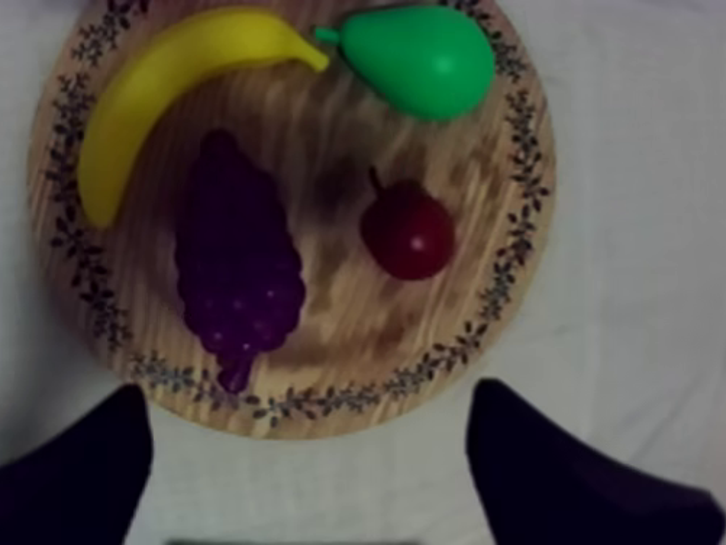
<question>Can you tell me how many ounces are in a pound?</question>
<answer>16 ounces</answer>
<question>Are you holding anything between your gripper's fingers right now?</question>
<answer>No, nothing.</answer>
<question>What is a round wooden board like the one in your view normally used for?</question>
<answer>Serving or holding food</answer>
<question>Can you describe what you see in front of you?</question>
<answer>I see a round wooden board with a dark leafy pattern around its rim, resting on a pale cloth. On it are a yellow banana, a green pear, a bunch of purple grapes and a small red fruit, all of which look like plastic toys. The dark tips of my gripper show at the bottom corners.</answer>
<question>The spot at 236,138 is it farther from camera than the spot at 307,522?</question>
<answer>no</answer>
